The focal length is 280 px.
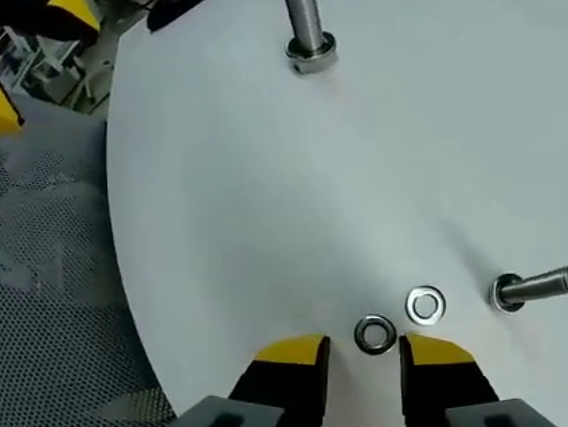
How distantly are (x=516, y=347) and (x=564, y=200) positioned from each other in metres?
0.10

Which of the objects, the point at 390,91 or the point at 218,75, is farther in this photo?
the point at 218,75

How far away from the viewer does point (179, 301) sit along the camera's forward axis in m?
0.16

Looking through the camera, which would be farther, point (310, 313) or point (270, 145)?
point (270, 145)

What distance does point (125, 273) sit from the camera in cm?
17.9

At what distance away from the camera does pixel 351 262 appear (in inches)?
5.41

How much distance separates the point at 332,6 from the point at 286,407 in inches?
12.16

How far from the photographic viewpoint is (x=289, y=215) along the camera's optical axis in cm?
15.6

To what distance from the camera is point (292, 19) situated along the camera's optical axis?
6.15 inches

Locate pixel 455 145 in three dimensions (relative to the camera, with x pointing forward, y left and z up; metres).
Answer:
(0.142, -0.099, 0.041)

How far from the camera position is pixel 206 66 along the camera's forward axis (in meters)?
0.23

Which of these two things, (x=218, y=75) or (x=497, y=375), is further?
(x=218, y=75)

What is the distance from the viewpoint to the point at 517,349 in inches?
3.71

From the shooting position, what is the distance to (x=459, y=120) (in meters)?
0.15

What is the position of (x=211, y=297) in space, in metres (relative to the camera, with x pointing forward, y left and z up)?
(0.153, 0.043, -0.047)

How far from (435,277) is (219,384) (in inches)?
5.12

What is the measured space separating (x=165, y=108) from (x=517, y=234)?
0.921ft
